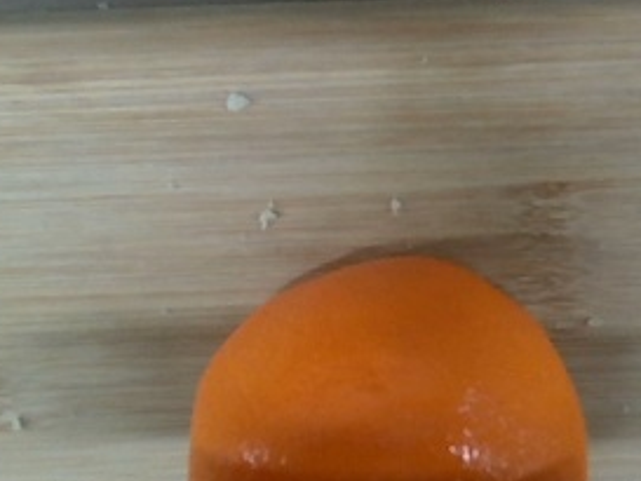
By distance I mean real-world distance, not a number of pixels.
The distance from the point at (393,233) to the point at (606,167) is 1.8 inches.
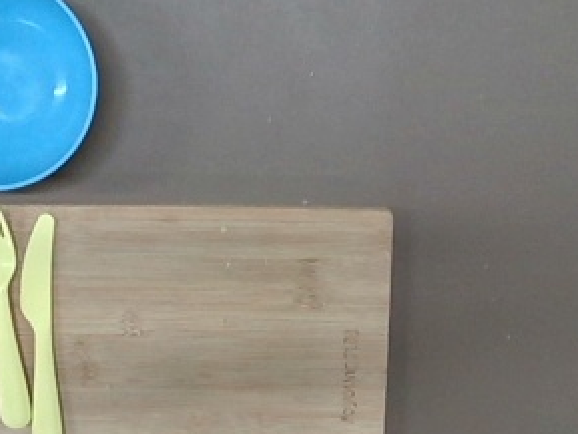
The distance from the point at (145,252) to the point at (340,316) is 5.5 inches.
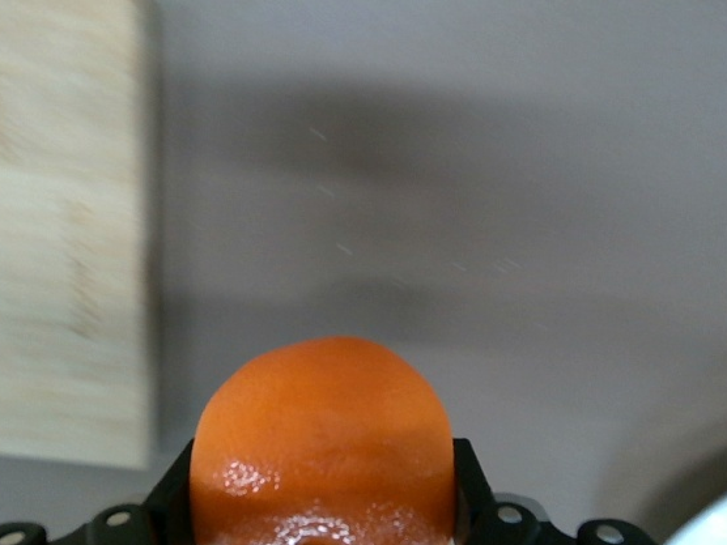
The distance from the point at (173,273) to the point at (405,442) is 6.3 inches.
